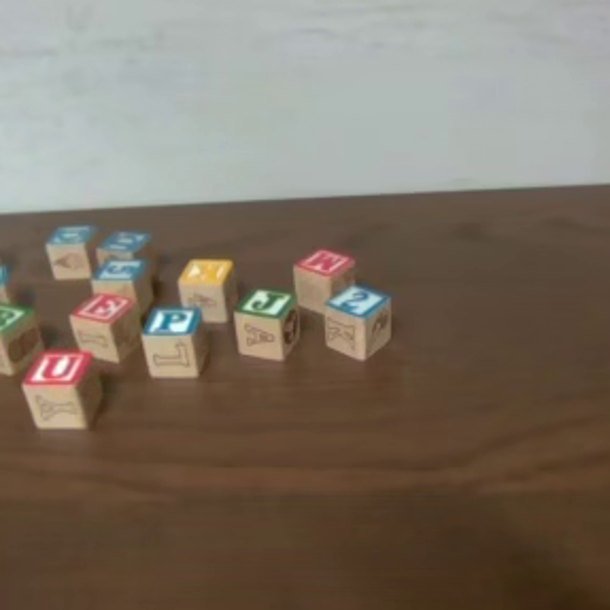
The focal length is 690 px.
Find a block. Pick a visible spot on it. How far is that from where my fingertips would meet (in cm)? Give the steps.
Where the fingertips would meet: pixel (304, 555), depth ≈ 9.5 cm
Block: pixel (64, 394), depth ≈ 36.1 cm
Ahead = object depth − fingertip depth = 36.1 − 9.5 = 26.6 cm
Right of the fingertips ≈ -12.6 cm
Down from the fingertips ≈ 1.3 cm
Straight-line distance = √(ahead² + right² + down²) = √(26.6² + (-12.6)² + 1.3²) = 29.5 cm
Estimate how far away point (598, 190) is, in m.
0.60
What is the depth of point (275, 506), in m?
0.32
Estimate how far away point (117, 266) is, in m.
0.47
